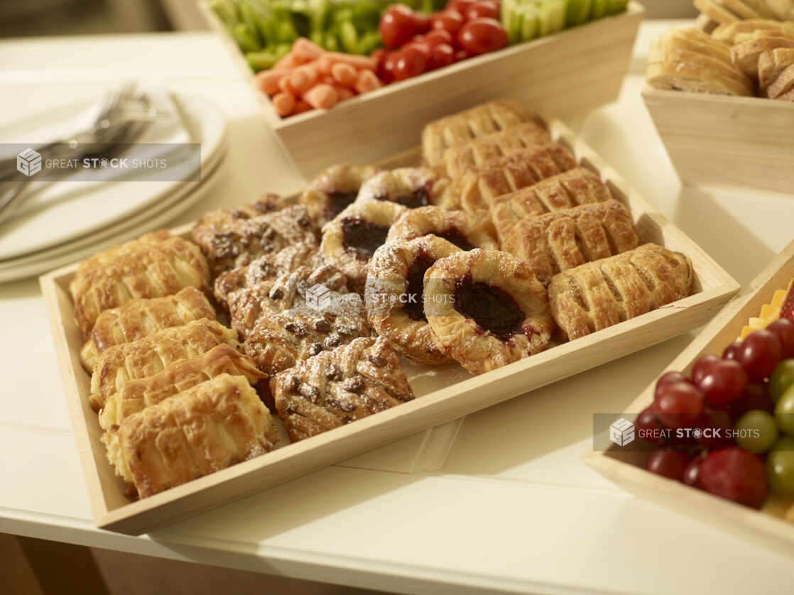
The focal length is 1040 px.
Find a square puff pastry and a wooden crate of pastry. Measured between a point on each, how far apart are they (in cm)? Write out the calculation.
Square puff pastry: at (190, 435), depth ≈ 50.2 cm
Wooden crate of pastry: at (389, 420), depth ≈ 51.0 cm
Difference across the image ≈ 9.5 cm
Depth difference = 51.0 - 50.2 = 0.8 cm
Total distance = √(difference across the image² + depth difference²) = √(9.5² + 0.8²) = 9.5 cm
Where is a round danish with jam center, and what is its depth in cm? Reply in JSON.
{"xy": [404, 296], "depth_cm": 56.7}
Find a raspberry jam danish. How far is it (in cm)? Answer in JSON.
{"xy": [486, 309], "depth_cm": 57.1}
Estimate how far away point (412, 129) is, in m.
0.749
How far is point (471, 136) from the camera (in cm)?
70.4
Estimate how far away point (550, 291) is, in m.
0.567
